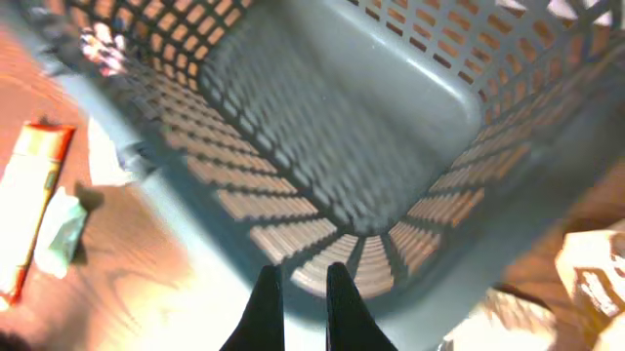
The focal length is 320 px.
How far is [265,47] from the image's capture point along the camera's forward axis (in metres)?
0.449

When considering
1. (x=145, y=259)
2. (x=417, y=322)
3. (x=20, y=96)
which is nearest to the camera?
(x=417, y=322)

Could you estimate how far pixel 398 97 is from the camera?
39.2 centimetres

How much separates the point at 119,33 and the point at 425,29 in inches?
13.13

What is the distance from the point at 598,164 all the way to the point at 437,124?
0.851 ft

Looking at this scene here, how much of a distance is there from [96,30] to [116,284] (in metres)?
0.365

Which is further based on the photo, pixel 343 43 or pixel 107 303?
pixel 107 303

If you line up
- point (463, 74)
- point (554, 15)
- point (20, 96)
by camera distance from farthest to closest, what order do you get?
point (20, 96) > point (463, 74) > point (554, 15)

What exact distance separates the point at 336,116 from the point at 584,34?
250 millimetres

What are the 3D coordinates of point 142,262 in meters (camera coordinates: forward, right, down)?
(0.478, -0.254, 0.135)

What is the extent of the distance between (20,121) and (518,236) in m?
0.784

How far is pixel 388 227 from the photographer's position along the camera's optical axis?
1.205 ft

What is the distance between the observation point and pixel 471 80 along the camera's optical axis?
1.146 feet

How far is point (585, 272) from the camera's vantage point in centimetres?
32.8

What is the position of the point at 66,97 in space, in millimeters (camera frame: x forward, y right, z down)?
(568, -440, -140)

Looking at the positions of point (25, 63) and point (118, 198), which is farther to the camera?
point (25, 63)

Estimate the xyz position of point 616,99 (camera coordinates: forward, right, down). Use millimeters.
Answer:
(130, 127, -31)

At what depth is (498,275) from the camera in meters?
0.126

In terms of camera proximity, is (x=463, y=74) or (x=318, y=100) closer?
(x=463, y=74)

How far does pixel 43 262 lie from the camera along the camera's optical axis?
487 mm

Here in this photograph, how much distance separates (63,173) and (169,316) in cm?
31.5

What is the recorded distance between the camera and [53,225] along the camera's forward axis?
475 millimetres

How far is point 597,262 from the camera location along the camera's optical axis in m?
0.320
